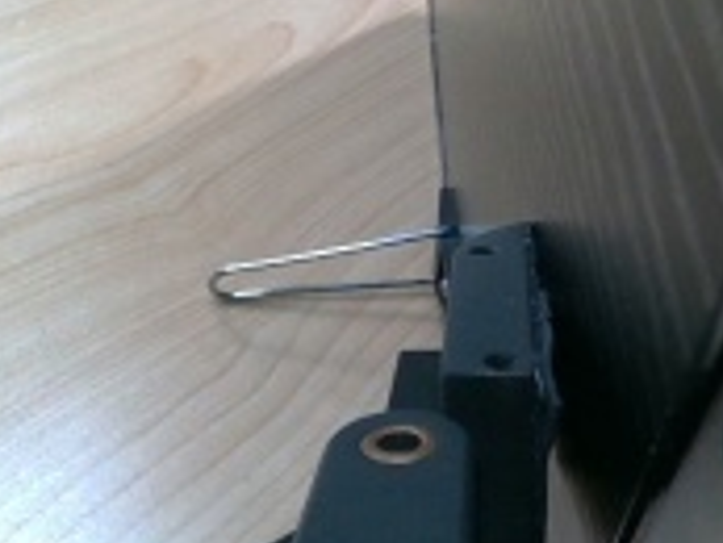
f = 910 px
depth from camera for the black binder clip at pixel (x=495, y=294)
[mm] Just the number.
96
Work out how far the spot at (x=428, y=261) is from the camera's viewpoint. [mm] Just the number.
305
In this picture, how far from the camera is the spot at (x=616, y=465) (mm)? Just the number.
76
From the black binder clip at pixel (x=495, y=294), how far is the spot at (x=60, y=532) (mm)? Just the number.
169
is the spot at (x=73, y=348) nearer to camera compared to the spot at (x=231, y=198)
yes
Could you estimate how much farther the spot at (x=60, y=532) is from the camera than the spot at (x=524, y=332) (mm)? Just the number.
141
